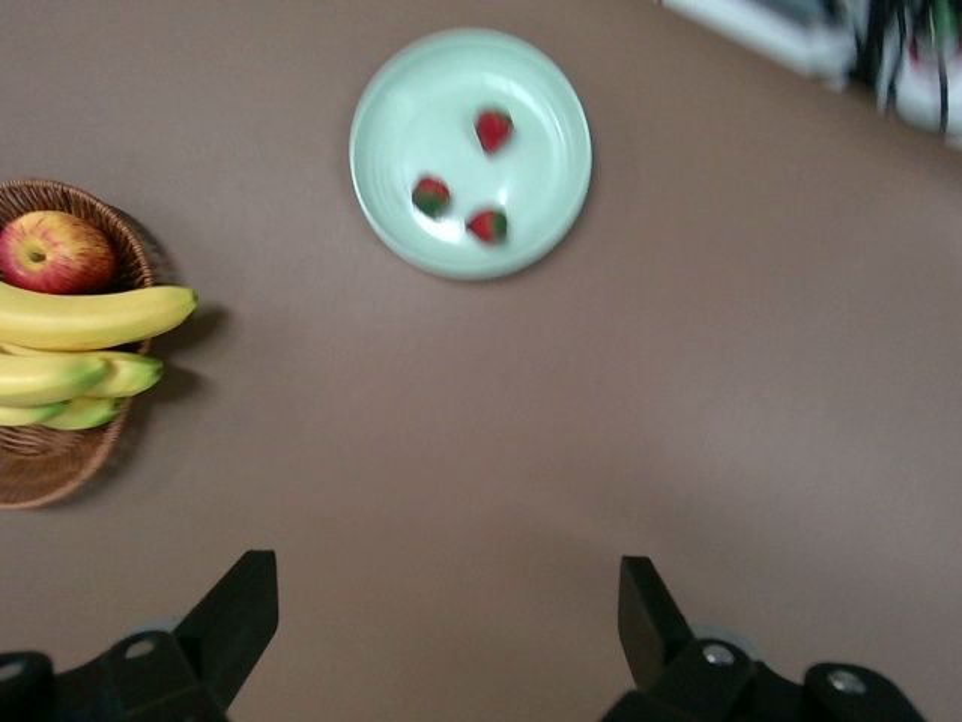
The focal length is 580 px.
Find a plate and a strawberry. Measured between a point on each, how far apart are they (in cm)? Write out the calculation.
Plate: at (412, 128), depth ~ 49.8 cm
Strawberry: at (492, 124), depth ~ 47.3 cm
Offset across the image ~ 6.8 cm
Depth offset = 49.8 - 47.3 = 2.5 cm
Straight-line distance = sqrt(offset across the image**2 + depth offset**2) = sqrt(6.8**2 + 2.5**2) = 7.2 cm
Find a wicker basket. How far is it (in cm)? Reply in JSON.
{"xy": [45, 462], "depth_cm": 50.8}
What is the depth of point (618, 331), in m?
0.502
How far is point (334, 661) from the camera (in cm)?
51.7
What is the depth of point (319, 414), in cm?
51.1
